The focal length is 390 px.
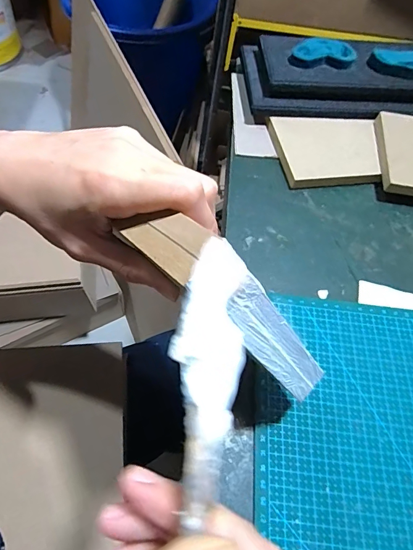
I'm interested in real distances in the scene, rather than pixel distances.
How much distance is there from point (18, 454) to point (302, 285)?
0.33 metres

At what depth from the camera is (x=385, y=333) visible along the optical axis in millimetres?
334

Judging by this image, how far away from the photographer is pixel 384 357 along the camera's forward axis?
323mm

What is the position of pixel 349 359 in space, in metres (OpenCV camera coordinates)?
(0.113, 0.069, 0.318)

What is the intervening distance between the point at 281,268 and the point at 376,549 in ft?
0.71

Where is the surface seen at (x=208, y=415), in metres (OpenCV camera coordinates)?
(0.000, 0.045, 0.121)

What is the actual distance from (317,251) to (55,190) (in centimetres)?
25.7

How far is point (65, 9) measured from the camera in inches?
41.78

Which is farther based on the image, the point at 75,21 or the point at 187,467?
the point at 75,21

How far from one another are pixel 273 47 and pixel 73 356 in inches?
16.89

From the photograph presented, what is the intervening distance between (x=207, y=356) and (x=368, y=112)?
430 mm

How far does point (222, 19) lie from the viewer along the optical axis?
66.8 centimetres

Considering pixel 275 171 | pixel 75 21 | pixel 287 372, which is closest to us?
pixel 287 372

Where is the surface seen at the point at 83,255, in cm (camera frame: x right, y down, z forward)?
(-7.0, -1.0, 21.1)

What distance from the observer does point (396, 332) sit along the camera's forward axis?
336 mm

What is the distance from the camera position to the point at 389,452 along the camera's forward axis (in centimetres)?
28.3

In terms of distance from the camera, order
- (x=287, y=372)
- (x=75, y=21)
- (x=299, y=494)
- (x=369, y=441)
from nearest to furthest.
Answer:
(x=287, y=372) → (x=299, y=494) → (x=369, y=441) → (x=75, y=21)

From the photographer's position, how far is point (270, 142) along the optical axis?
444 millimetres

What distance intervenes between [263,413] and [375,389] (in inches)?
3.59

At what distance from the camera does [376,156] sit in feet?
1.39

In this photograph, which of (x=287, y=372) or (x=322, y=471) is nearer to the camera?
(x=287, y=372)

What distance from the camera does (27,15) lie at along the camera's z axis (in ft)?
5.74

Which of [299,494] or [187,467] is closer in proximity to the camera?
[187,467]
